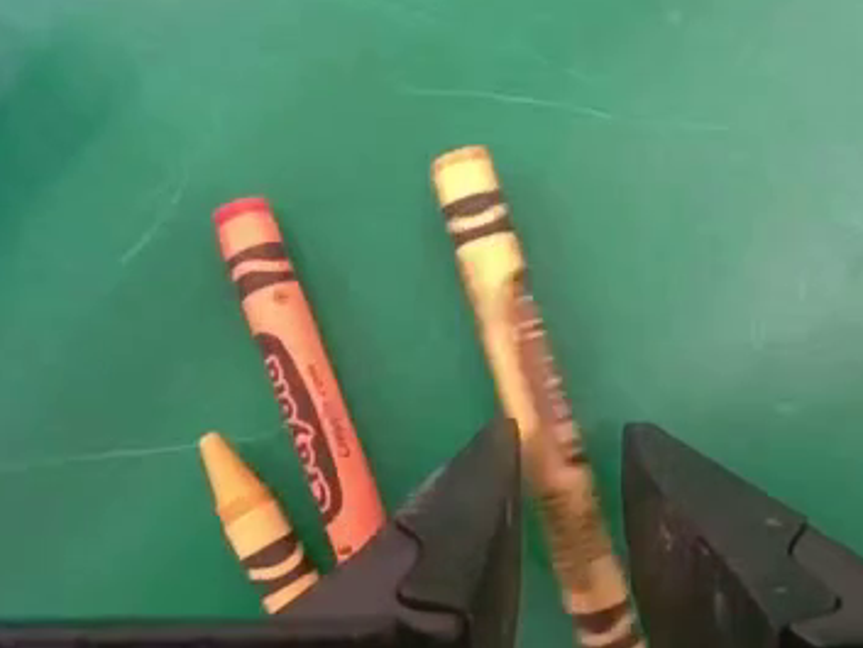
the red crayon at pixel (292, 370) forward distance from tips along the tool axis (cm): 1.0
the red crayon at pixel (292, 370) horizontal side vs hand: left
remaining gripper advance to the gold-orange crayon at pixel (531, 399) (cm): 0.6
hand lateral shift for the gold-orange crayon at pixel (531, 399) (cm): 0.6 to the left
